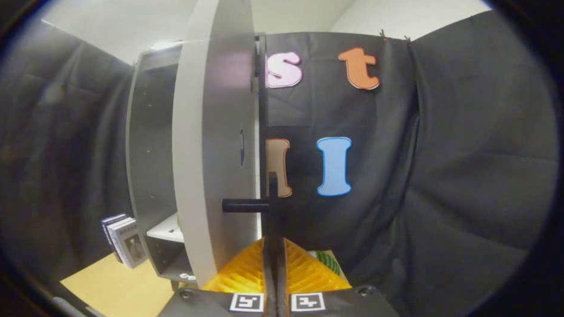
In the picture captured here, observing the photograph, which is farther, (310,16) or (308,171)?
(310,16)

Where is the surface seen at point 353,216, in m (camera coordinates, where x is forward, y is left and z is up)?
(0.905, -0.362, -0.332)

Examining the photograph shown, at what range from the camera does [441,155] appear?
62.8cm

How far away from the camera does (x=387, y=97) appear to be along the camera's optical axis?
0.80 metres

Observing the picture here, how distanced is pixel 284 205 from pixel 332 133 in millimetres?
463

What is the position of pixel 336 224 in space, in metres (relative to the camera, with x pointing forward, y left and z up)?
(0.931, -0.280, -0.385)

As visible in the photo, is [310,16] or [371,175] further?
[310,16]

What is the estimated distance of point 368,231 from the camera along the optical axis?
902 millimetres

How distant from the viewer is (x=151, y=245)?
1.476 ft

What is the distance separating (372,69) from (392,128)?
343 millimetres

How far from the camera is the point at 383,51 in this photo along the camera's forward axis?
2.503 ft

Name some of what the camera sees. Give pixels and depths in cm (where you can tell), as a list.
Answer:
- white shelf [166,229]: 48.2 cm
- black bar handle [248,205]
- grey shoe cabinet [151,136]: 51.1 cm

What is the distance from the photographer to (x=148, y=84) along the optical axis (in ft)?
1.48

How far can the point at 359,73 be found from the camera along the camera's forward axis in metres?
0.80

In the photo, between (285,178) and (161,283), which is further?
(285,178)

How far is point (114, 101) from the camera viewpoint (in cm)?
76.2

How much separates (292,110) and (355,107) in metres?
0.29

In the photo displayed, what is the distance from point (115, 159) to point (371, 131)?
133.1 cm
